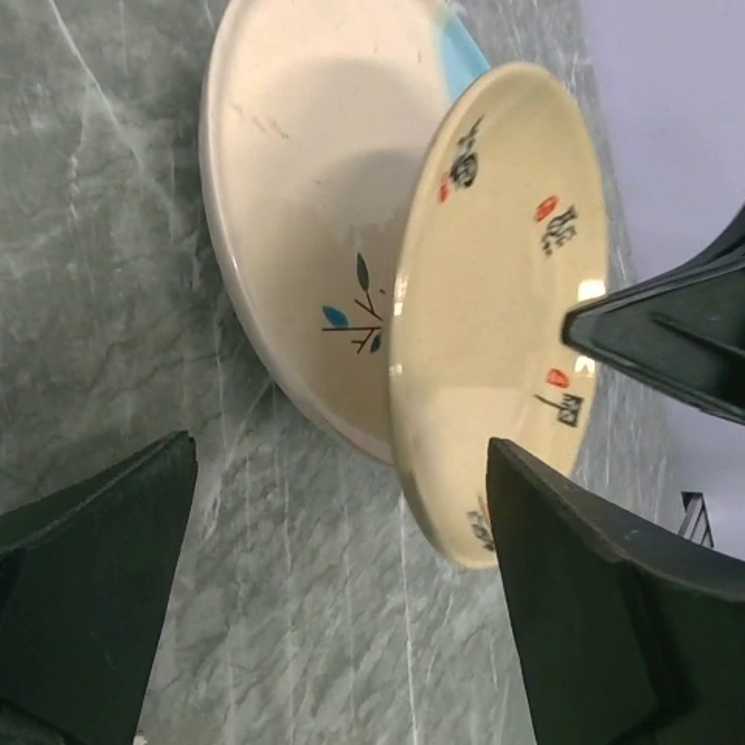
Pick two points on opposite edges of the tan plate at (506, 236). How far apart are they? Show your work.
Real span ≈ 14.1 cm
Edges: (471, 567), (521, 64)
Span in pixels = √((521 − 471)² + (567 − 64)²) = 505 px
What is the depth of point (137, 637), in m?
0.112
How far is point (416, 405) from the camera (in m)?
0.169
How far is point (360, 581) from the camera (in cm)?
27.4
